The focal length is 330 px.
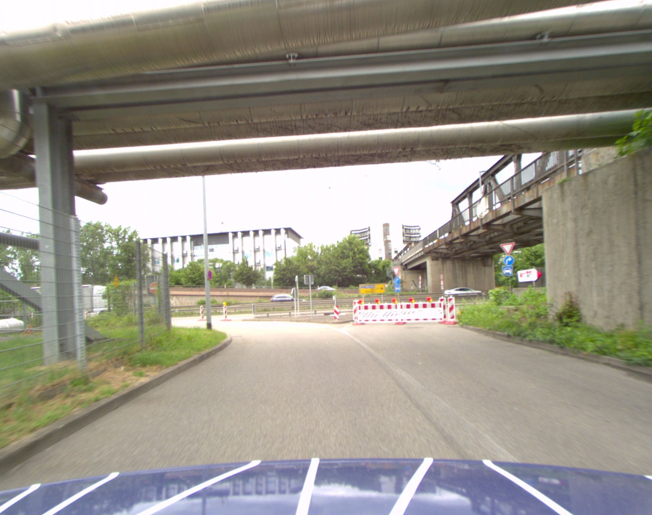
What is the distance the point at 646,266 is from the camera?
7012 mm

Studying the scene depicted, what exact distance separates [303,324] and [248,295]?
37525 mm

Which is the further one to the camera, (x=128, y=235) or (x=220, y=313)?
(x=128, y=235)

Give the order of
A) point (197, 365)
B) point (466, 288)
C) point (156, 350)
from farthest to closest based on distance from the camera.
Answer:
1. point (466, 288)
2. point (156, 350)
3. point (197, 365)

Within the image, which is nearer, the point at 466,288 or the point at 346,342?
the point at 346,342

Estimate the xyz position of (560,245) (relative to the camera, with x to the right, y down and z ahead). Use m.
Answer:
(6.39, -0.28, 9.48)

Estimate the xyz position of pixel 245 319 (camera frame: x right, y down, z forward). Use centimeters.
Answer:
(-710, 539, 2837)

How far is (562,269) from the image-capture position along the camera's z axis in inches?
371

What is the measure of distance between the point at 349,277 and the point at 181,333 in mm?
56895

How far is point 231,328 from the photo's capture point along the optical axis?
2100 cm

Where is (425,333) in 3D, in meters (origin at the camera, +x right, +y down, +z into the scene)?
(4.04, 3.16, 13.70)

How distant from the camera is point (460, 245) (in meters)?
35.1

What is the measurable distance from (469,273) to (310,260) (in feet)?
117

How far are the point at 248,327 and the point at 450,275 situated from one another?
31983 millimetres

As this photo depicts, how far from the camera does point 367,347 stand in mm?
10255

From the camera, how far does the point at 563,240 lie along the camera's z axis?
9382mm

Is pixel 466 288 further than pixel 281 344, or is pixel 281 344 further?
pixel 466 288

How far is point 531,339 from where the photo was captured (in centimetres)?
860

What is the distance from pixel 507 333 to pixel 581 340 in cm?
230

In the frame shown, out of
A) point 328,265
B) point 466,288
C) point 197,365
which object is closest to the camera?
point 197,365

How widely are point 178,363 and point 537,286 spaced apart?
1838 cm

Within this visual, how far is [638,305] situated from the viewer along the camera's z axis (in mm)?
7193

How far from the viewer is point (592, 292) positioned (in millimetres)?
8338
